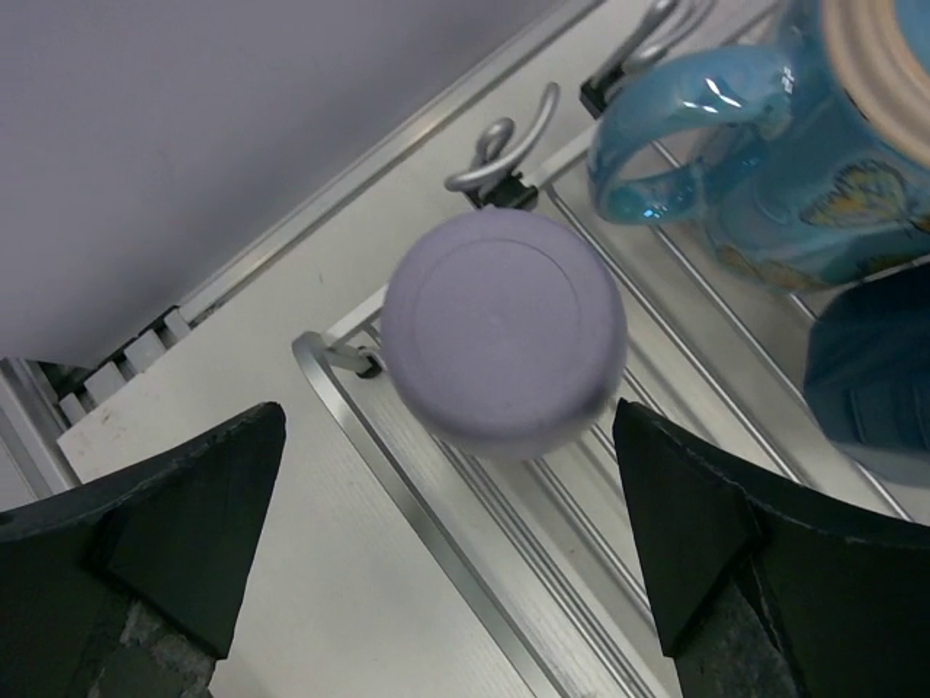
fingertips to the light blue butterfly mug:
11.6cm
